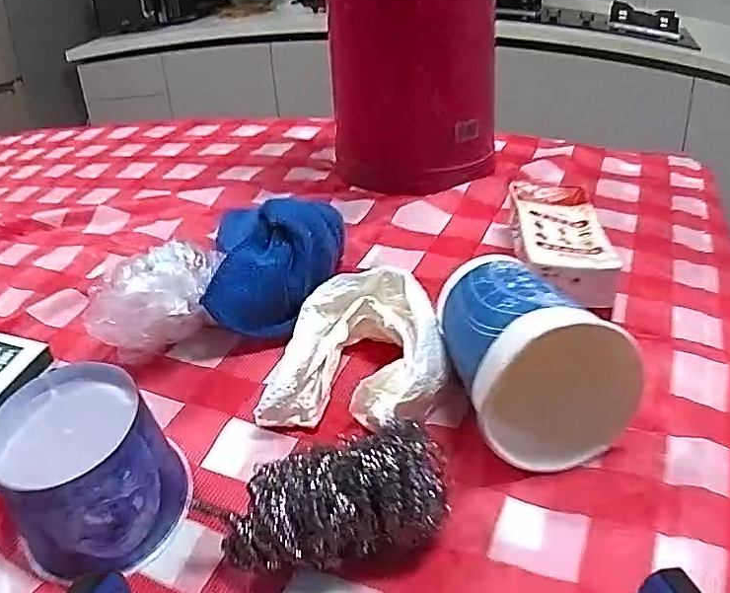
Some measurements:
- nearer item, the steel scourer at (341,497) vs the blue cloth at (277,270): The steel scourer.
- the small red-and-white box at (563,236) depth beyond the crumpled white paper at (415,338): 6.2 centimeters.
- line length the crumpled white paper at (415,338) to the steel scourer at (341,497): 9.6 centimeters.
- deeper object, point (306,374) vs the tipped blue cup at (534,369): Point (306,374).
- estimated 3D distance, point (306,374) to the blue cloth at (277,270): 6.8 centimeters.
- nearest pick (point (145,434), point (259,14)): Point (145,434).
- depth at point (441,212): 42.0 centimeters.
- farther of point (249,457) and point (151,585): Point (249,457).
